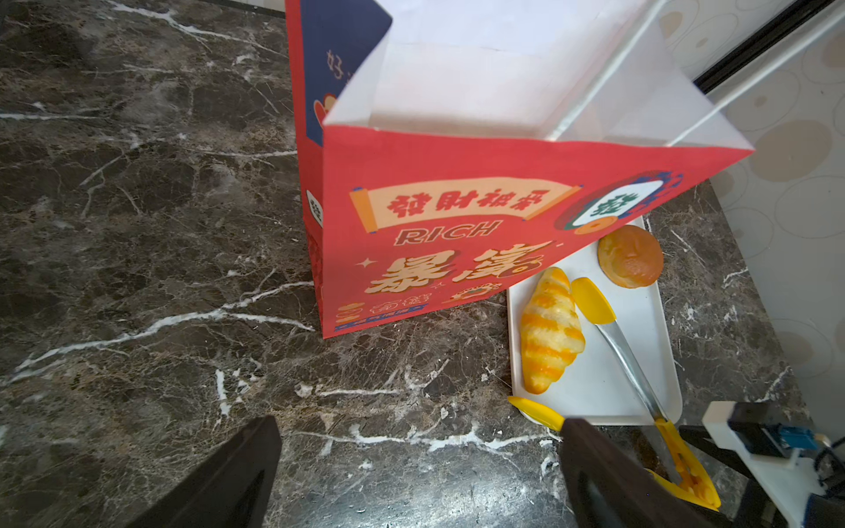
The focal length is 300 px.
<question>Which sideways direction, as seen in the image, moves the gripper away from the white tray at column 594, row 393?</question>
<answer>left</answer>
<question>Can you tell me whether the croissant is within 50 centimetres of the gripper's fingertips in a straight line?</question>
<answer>yep</answer>
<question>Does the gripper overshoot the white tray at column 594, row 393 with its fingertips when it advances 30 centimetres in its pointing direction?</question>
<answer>yep</answer>
